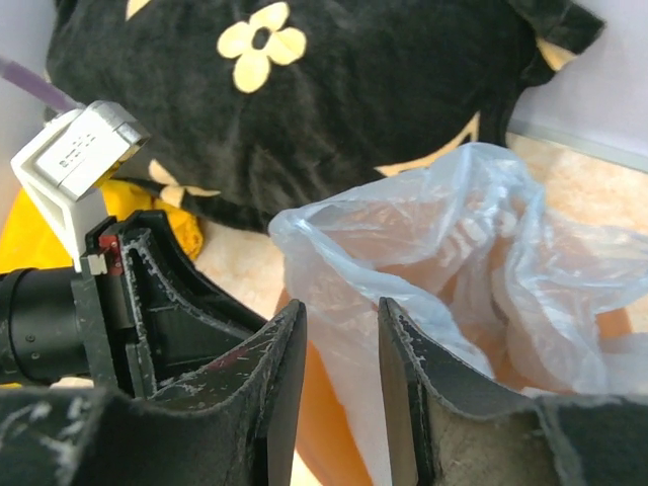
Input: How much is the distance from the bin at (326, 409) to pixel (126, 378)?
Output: 0.153 metres
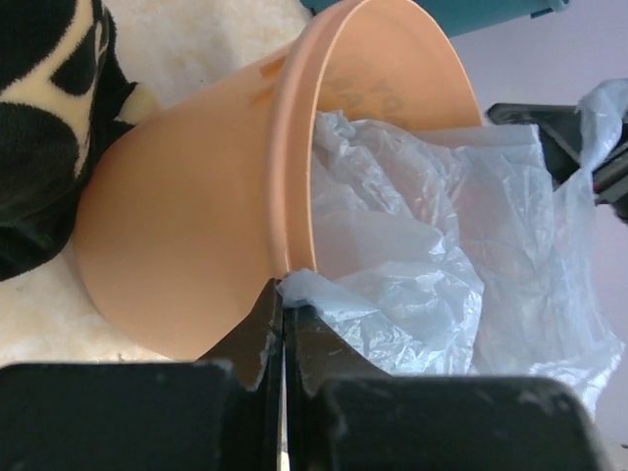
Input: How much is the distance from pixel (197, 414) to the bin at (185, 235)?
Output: 0.186 metres
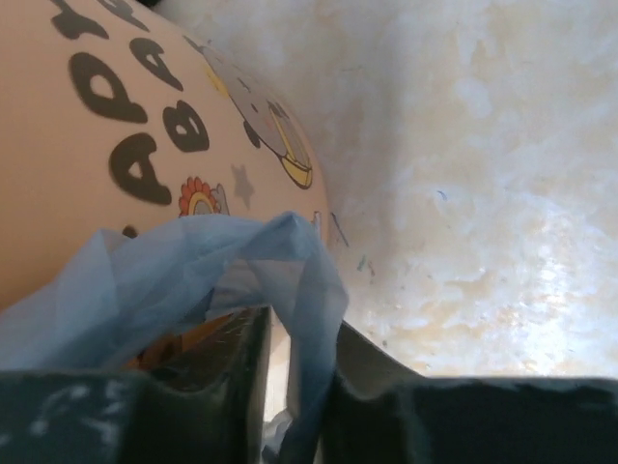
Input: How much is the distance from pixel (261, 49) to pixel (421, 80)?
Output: 0.108 metres
